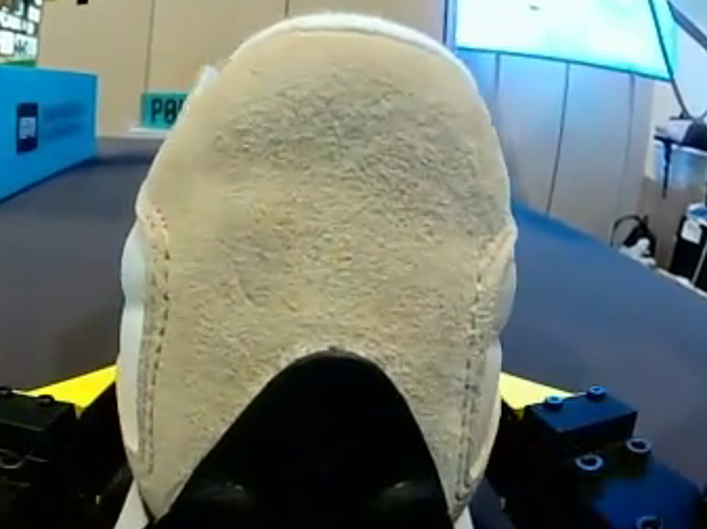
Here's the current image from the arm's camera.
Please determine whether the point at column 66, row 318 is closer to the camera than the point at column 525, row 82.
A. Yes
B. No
A.
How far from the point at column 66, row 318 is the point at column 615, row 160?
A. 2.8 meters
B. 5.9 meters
A.
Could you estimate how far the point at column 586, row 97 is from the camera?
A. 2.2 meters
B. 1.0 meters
A.
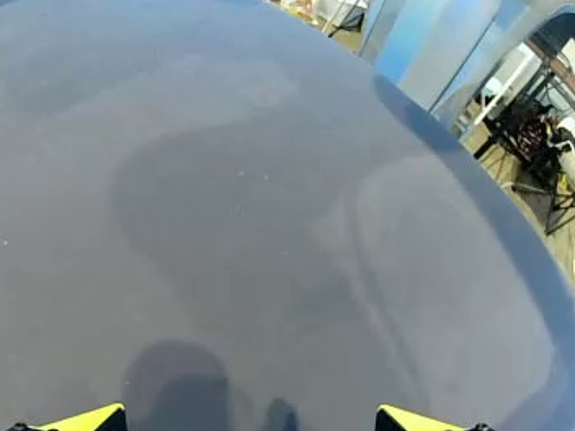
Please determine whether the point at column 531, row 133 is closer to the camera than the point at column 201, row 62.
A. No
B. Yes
A.
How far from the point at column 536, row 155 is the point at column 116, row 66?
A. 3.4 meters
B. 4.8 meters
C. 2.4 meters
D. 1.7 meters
C.
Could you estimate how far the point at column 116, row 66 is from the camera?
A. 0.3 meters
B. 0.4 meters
B.
